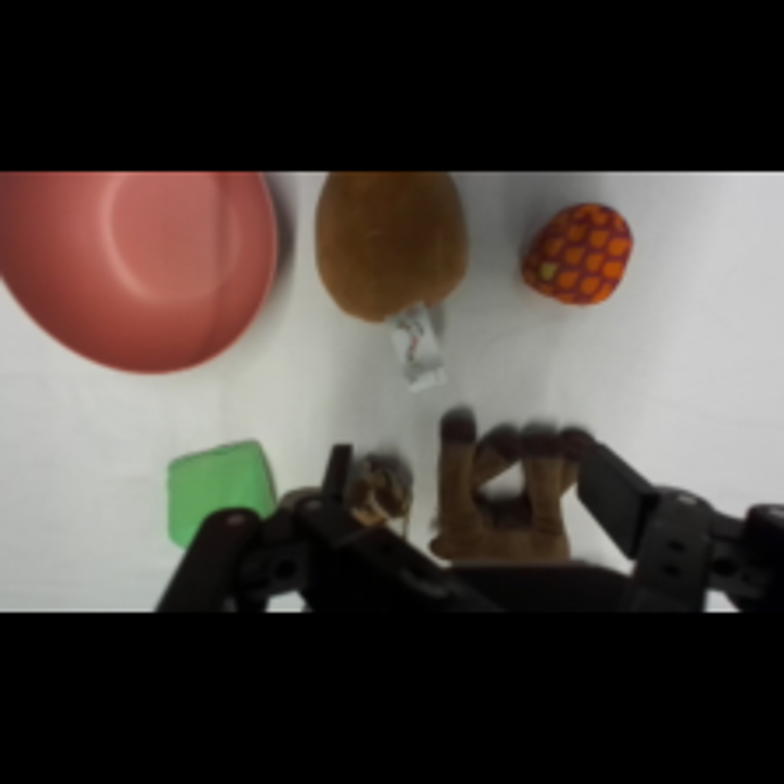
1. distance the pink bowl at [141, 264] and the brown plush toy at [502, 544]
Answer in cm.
35.1 centimetres
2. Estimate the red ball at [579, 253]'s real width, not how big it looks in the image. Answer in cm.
5.7 centimetres
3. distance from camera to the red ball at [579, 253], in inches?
10.4 inches
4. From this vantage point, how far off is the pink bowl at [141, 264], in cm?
31.2 centimetres
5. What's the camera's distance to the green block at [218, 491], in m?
0.346 metres
